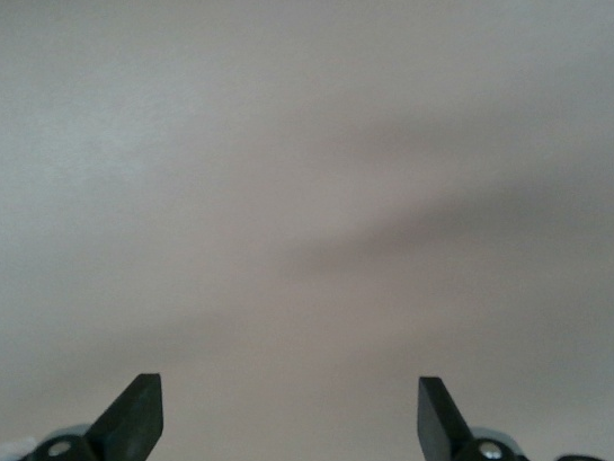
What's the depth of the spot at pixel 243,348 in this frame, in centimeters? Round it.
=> ~39 centimeters
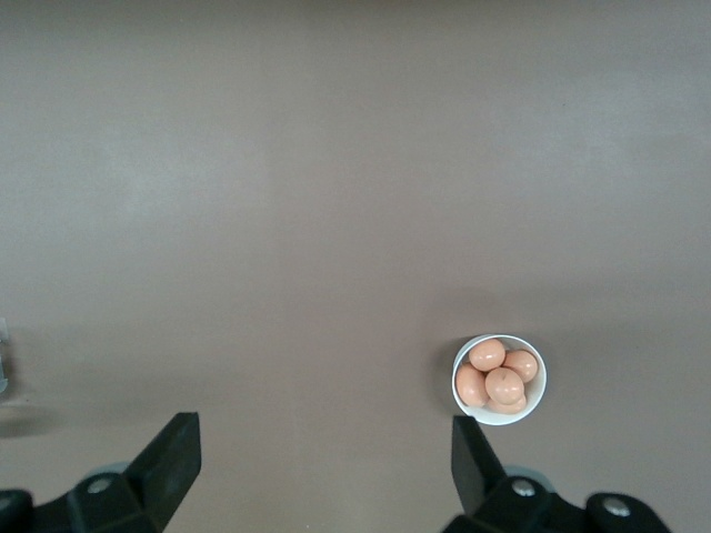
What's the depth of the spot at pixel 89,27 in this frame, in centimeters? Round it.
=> ~53 centimeters
